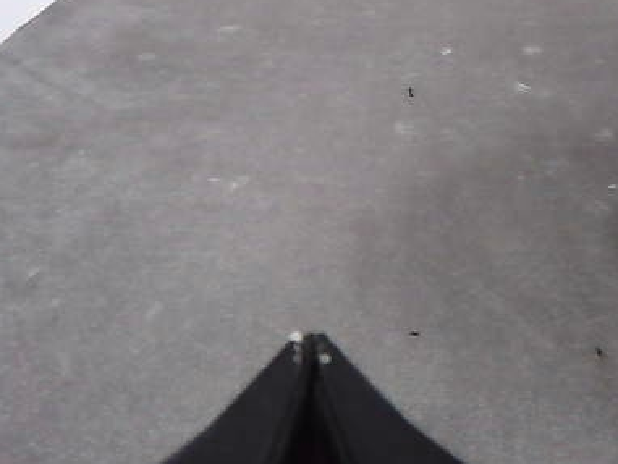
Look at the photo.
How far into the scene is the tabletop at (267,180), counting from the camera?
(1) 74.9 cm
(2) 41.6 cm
2
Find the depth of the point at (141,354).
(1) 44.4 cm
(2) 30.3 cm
2
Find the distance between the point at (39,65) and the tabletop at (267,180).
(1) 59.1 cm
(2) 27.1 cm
2
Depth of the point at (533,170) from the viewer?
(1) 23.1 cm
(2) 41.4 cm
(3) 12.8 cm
2
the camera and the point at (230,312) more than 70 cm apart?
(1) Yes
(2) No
2
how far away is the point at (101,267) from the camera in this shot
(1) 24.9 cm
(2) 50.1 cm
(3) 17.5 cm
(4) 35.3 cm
4
